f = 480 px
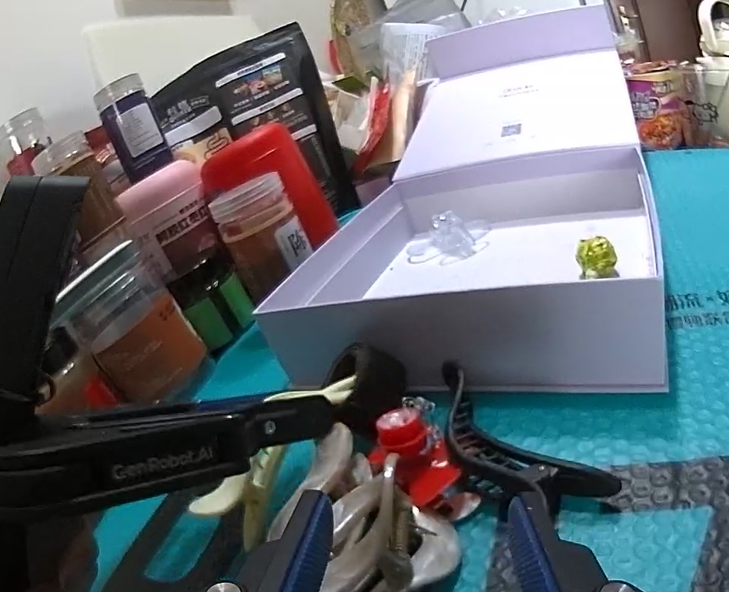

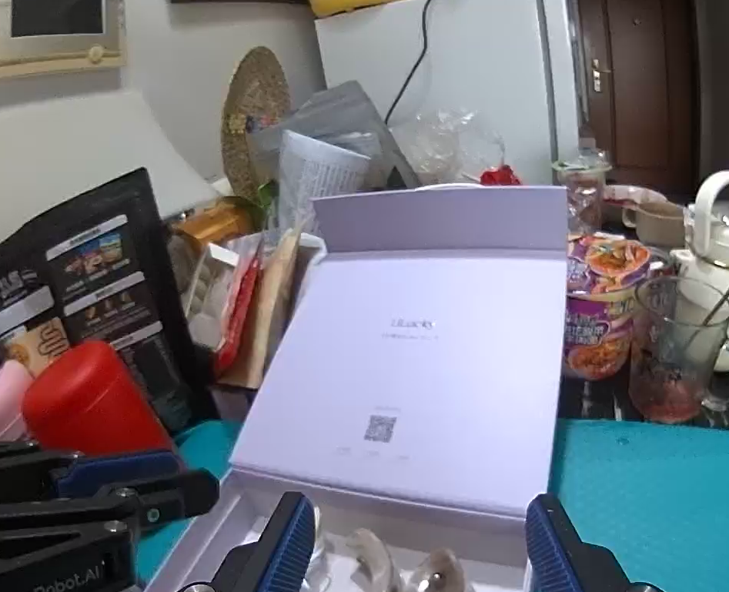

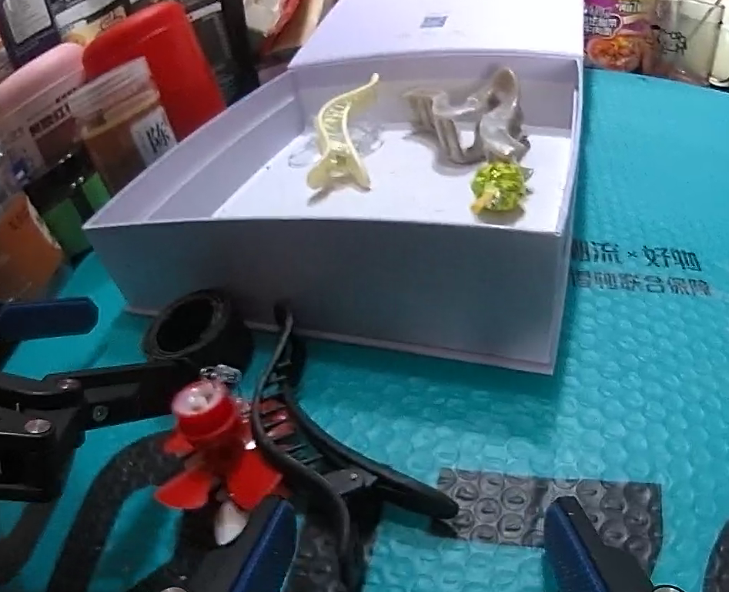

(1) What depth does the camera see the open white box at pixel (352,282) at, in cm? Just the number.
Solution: 16.6
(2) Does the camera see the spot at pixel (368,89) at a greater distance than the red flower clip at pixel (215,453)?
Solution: yes
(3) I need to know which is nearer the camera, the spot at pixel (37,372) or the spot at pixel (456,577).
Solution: spot at pixel (456,577)
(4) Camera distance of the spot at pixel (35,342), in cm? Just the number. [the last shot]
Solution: 26.2
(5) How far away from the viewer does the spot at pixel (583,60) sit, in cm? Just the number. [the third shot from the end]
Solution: 44.0
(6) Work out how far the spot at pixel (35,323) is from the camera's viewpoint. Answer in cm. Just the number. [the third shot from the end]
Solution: 11.3
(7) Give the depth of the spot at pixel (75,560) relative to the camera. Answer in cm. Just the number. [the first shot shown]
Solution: 12.4
